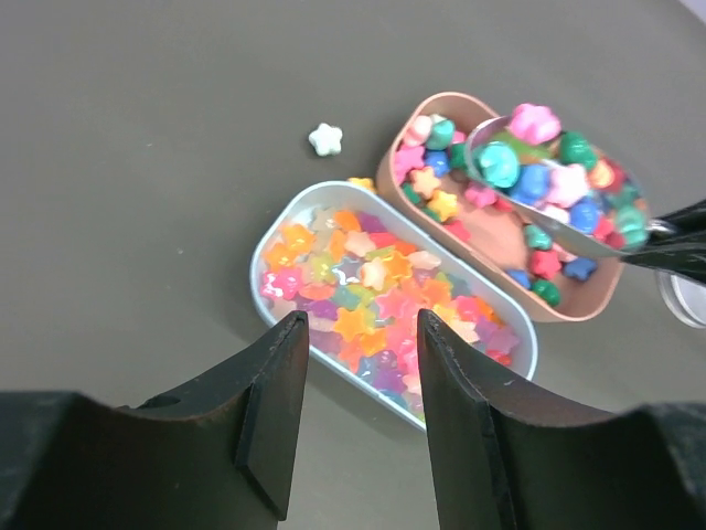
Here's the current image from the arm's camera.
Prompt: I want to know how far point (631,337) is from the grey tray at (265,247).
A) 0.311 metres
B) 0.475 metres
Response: A) 0.311 metres

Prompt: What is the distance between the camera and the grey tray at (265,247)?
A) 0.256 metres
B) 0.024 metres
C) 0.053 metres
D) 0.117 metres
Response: A) 0.256 metres

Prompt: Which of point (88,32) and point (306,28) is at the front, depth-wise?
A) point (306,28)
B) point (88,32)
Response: B) point (88,32)

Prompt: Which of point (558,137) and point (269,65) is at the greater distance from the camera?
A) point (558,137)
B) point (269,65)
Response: B) point (269,65)

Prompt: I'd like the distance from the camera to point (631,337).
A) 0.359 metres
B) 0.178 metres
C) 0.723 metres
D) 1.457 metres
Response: A) 0.359 metres

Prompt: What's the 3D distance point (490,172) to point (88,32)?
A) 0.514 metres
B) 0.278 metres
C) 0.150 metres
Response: B) 0.278 metres

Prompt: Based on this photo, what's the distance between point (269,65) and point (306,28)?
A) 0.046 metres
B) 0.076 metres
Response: A) 0.046 metres

